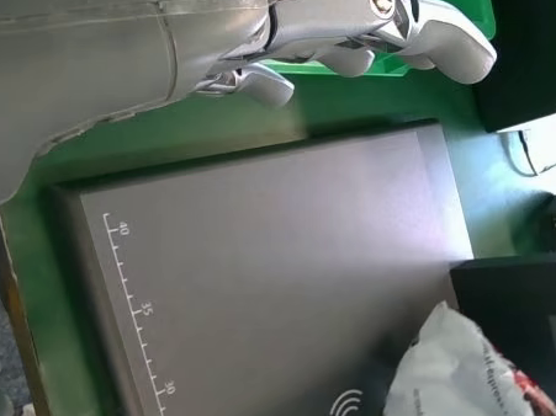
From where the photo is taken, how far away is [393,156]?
1.408 feet

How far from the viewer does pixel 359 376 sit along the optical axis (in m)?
0.366

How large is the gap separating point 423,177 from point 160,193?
0.241m

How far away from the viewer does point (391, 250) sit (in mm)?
408

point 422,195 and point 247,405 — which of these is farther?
point 422,195

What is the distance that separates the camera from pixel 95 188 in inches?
11.14

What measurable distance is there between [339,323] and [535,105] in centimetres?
31.0

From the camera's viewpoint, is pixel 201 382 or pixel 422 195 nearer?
pixel 201 382

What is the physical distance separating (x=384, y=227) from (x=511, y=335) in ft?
0.455

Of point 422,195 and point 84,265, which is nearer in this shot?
point 84,265

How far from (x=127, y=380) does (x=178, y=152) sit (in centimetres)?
13.9

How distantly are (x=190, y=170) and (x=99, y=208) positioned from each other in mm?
57

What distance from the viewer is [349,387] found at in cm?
35.9

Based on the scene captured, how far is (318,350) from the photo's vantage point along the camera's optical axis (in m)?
0.348

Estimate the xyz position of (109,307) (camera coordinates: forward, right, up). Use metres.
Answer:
(0.277, -0.082, -0.049)

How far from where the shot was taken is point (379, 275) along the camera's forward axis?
1.294 feet

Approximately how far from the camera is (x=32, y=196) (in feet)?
0.963

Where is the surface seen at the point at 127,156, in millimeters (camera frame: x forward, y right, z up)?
(326, -86, 30)

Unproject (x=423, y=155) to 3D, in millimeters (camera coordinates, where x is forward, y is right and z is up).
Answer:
(455, 128, 46)

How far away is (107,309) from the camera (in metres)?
0.277

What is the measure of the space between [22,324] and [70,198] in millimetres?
69
